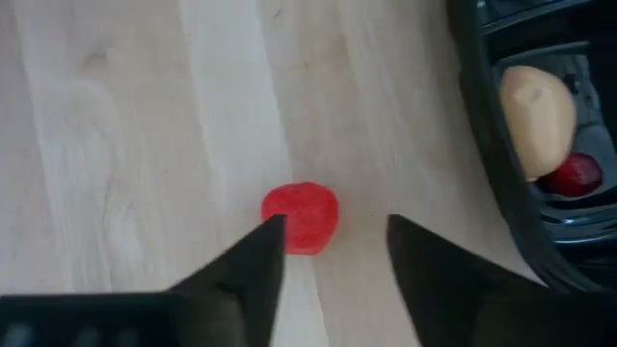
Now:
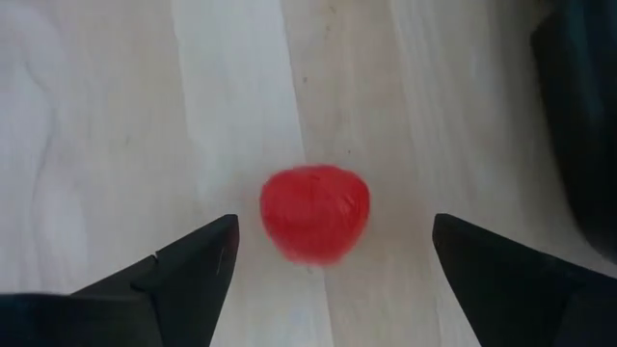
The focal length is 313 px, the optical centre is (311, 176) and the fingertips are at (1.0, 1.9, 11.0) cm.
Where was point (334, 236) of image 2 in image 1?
[313, 233]
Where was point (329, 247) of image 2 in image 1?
[312, 242]
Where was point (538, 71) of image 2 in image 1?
[464, 101]
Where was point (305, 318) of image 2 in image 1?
[300, 292]
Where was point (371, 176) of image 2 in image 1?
[342, 184]
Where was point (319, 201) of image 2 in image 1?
[303, 210]
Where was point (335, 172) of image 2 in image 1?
[312, 187]
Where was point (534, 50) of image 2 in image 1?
[460, 85]
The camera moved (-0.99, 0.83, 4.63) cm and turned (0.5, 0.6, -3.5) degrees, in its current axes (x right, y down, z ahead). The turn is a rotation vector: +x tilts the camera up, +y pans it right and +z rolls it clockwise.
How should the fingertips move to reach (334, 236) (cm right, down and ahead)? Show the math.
Match in image 1: (313, 233)
Lens distortion: small
Without the rotation = (313, 233) rotated by (-0.5, -0.6, 3.5) degrees = (306, 236)
Shift in x = 306 - 334 = -28 px
Pixels from centre = 306 - 311 = -5 px
Depth = (focal length * move right - pixels from centre * move ahead) / shift = (313 * (-0.99) - (-5) * 4.63) / (-28) = (-309.87 - (-23.15)) / (-28) = -286.72 / (-28) = 10.2 cm
Right of the camera = (x - centre x) * depth / focal length = (334 - 311) * 10.2 / 313 = 0.7 cm
Down from the camera = (y - centre y) * depth / focal length = (236 - 176) * 10.2 / 313 = 2.0 cm
Offset = (right, down, depth) - fingertips = (0.7, 2.0, 10.2) - (1.0, 1.9, 11.0) = (-0.3, 0.1, -0.8) cm
Is that point where the fingertips would close? yes
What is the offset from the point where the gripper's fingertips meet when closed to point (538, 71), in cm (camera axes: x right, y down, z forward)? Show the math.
Match in image 1: (464, 101)
Lens distortion: small
Without the rotation = (464, 101) rotated by (-0.5, -0.6, 3.5) degrees = (464, 114)
Shift in x = 464 - 538 = -74 px
Pixels from centre = 464 - 311 = 153 px
Depth = (focal length * move right - pixels from centre * move ahead) / shift = (313 * (-0.99) - 153 * 4.63) / (-74) = (-309.87 - 708.39) / (-74) = -1018.26 / (-74) = 13.8 cm
Right of the camera: about 10.2 cm
Down from the camera: about -4.7 cm
Offset = (right, down, depth) - fingertips = (10.2, -4.7, 13.8) - (1.0, 1.9, 11.0) = (9.2, -6.6, 2.8) cm
Is that point where the fingertips would close? no
